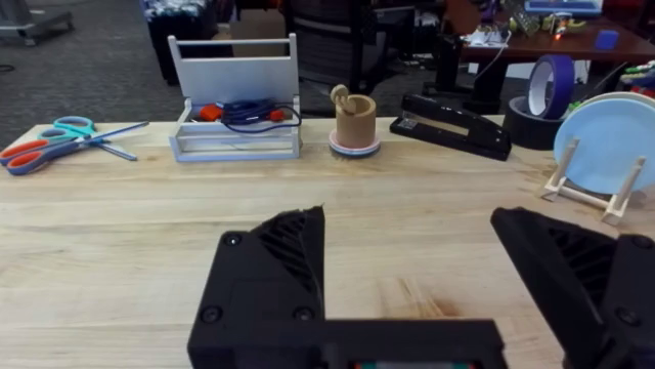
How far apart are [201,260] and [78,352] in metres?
0.128

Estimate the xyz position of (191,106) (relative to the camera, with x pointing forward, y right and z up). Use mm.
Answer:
(608, -216, 134)

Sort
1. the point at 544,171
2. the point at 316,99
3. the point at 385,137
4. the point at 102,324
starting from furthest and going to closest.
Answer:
1. the point at 316,99
2. the point at 385,137
3. the point at 544,171
4. the point at 102,324

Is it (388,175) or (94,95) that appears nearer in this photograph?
(388,175)

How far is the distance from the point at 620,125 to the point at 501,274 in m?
0.230

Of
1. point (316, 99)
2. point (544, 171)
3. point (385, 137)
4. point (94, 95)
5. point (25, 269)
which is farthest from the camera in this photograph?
point (94, 95)

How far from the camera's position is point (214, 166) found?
54.6 centimetres

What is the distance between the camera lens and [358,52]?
1818 mm

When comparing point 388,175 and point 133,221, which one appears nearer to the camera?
point 133,221

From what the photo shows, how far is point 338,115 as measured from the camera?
545mm

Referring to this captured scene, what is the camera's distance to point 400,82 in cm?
293.4

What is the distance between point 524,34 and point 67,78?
3663mm

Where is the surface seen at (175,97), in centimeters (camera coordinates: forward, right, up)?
(295.5, -118.1, 71.5)

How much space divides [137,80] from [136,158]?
3.165m

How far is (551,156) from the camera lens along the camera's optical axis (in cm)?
55.4

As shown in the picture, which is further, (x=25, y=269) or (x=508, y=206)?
(x=508, y=206)

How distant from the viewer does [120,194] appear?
1.620 ft

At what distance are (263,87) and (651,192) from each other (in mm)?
552

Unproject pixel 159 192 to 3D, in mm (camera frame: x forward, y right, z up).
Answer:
(497, -220, -5)

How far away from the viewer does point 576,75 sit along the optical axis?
8.421 feet

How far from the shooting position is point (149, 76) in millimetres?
3344

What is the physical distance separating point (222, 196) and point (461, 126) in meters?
0.361

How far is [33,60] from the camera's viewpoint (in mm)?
3748
